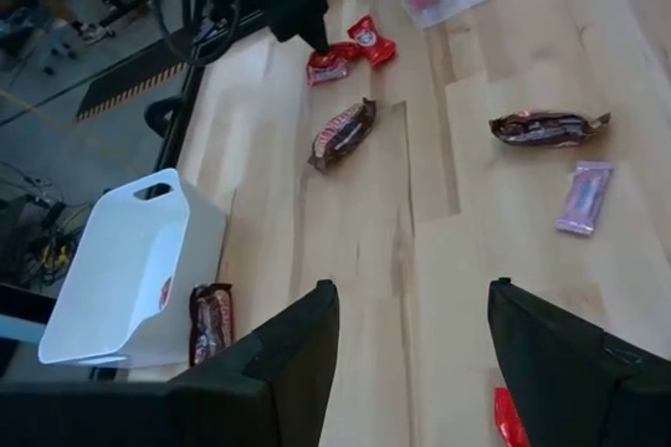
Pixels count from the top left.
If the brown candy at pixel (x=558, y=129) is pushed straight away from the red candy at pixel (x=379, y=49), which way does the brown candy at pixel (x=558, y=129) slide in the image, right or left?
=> right
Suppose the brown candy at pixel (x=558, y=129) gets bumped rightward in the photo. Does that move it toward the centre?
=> no
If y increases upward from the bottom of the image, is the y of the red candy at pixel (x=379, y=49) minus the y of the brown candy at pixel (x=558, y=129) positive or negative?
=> positive
